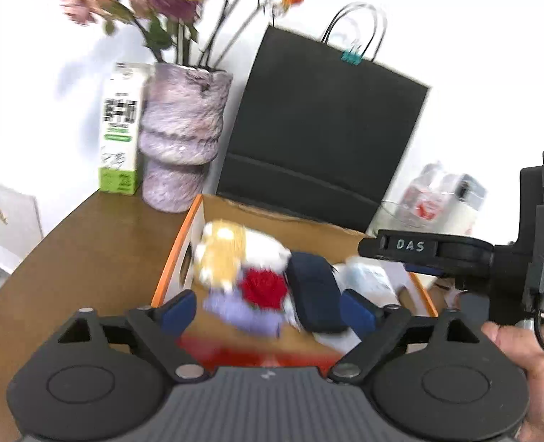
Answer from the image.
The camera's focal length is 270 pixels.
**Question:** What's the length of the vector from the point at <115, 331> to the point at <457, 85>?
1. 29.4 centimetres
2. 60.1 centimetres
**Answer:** 2

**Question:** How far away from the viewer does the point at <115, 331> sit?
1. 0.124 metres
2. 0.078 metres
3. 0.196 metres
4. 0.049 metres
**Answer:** 2

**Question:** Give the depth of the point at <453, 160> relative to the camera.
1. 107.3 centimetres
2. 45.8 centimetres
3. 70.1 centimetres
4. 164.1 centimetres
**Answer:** 2

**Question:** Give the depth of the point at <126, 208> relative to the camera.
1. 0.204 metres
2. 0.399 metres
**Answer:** 2

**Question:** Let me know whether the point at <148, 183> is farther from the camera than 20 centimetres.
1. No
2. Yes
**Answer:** 2

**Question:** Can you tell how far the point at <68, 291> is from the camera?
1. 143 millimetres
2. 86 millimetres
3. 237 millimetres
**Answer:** 3

